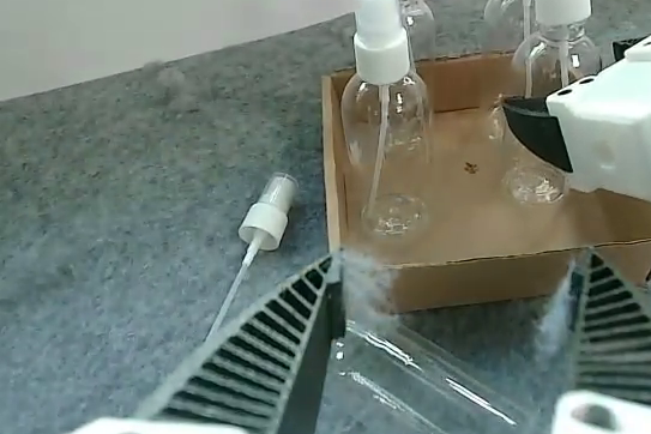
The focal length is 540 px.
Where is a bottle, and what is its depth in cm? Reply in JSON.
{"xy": [386, 106], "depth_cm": 23.1}
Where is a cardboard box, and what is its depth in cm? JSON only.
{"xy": [468, 242], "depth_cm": 28.7}
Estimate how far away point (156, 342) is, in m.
0.262
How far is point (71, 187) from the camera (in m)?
0.343
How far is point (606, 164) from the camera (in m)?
0.185
